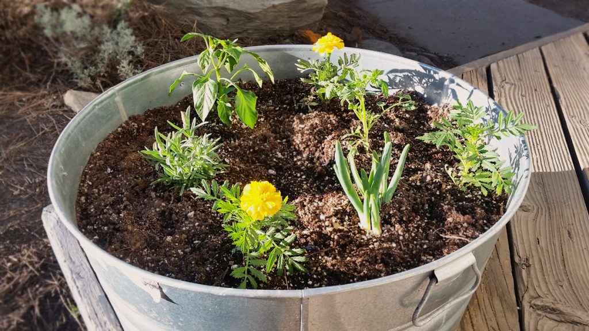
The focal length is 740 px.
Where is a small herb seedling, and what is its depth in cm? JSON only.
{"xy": [476, 147], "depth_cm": 94.9}
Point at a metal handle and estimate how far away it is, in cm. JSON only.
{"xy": [445, 305], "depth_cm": 83.0}
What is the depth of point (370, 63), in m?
1.096
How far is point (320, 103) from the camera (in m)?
1.144
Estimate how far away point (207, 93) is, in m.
0.963
